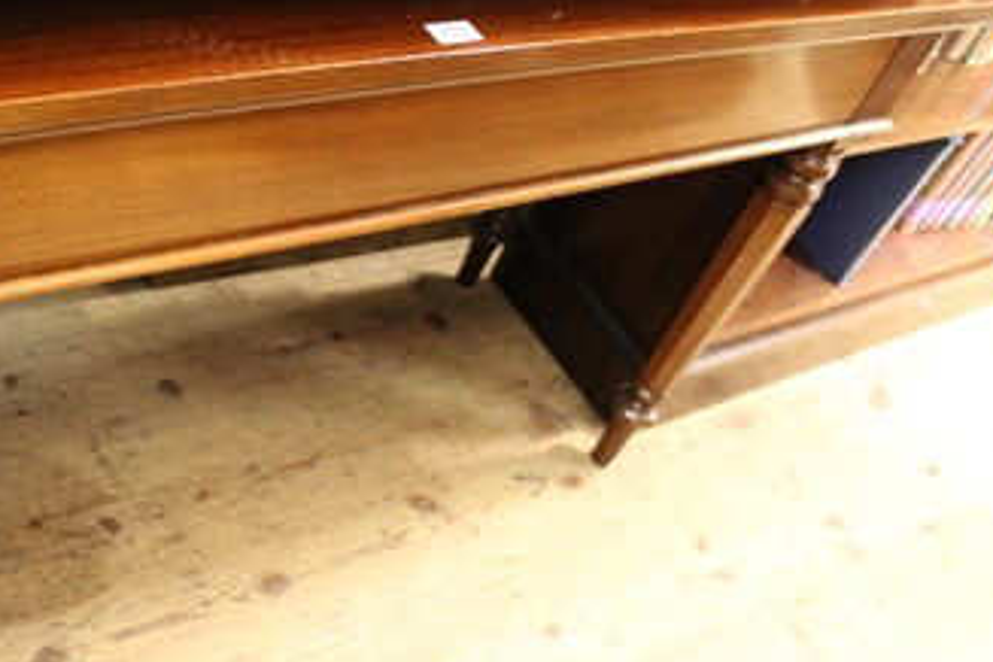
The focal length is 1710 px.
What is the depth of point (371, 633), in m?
2.179
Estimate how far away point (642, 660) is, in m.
2.264
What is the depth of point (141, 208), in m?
1.450
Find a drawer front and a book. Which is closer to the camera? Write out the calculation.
Drawer front: at (299, 168), depth ≈ 151.4 cm
Book: at (866, 204), depth ≈ 254.3 cm
Comparison: 151.4 < 254.3
Closer to the camera: drawer front
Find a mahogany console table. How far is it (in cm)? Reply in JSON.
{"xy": [156, 116], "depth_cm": 136.2}
